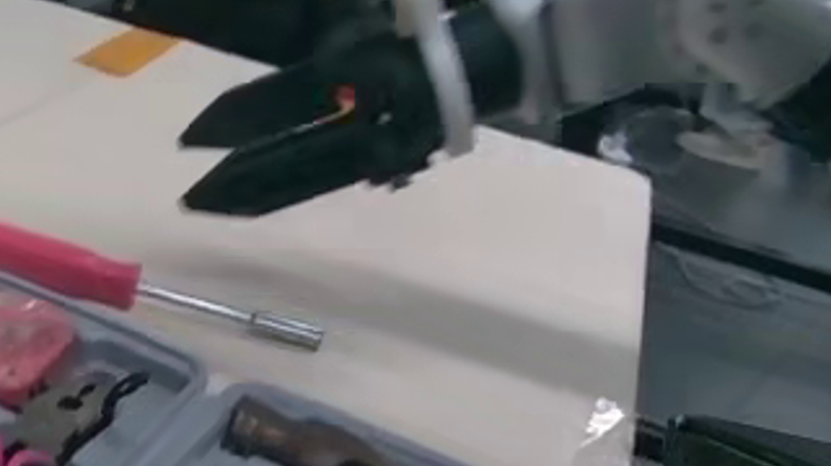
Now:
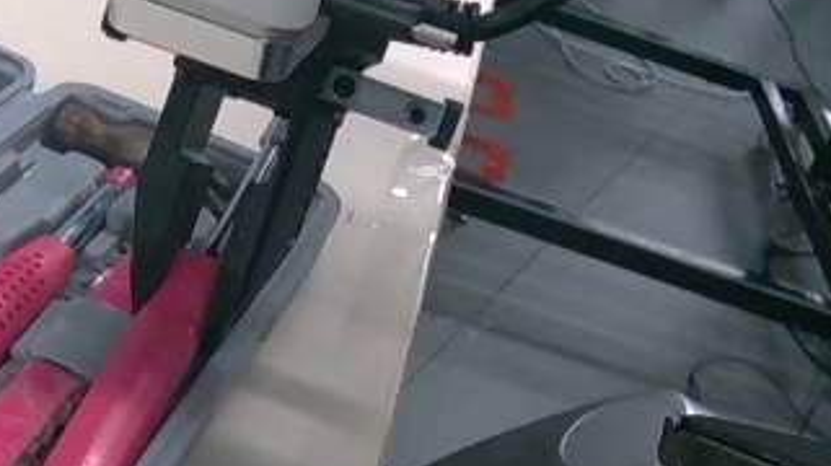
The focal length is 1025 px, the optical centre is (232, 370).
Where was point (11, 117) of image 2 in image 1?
[192, 423]
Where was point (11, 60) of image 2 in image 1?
[183, 358]
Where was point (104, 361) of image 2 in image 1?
out of view
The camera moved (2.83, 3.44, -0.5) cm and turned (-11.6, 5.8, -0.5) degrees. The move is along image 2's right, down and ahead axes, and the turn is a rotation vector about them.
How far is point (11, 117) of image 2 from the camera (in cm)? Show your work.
Same point in image 1: (192, 423)
Lens distortion: small
Without the rotation = (192, 423) rotated by (11.6, -5.8, 0.5) degrees = (86, 213)
Parallax in y = 213 - 117 = 96 px
Pixels from centre = 213 - 370 = -157 px
Depth = (focal length × move down - pixels from centre × move ahead) / parallax = (1025 × 3.44 - (-157) × (-0.5)) / 96 = (3526 - 78.5) / 96 = 3447.5 / 96 = 35.9 cm
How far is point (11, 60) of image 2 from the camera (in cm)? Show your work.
Same point in image 1: (183, 358)
Lens distortion: small
Without the rotation = (183, 358) rotated by (11.6, -5.8, 0.5) degrees = (76, 145)
Parallax in y = 145 - 60 = 85 px
Pixels from centre = 145 - 370 = -225 px
Depth = (focal length × move down - pixels from centre × move ahead) / parallax = (1025 × 3.44 - (-225) × (-0.5)) / 85 = (3526 - 112.5) / 85 = 3413.5 / 85 = 40.2 cm
